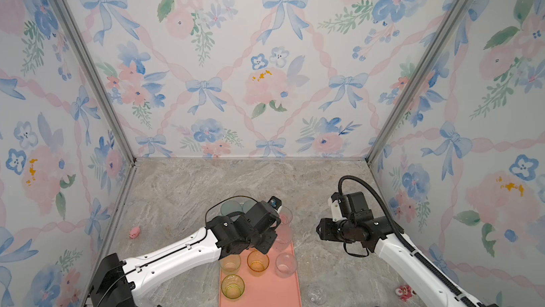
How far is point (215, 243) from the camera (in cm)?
50.4
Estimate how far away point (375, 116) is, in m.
1.103
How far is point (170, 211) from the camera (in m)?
1.060
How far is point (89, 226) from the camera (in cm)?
93.1
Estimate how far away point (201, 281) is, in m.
0.868
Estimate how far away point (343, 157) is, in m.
1.291
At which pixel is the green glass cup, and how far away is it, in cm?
(233, 286), 84.6 cm
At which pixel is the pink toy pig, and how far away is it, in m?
(133, 233), 0.956 m
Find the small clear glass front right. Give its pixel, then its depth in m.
(317, 295), 0.824 m
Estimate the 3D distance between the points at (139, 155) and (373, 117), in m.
1.126
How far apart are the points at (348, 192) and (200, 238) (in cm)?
85.7
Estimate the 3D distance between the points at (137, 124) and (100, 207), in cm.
39.9
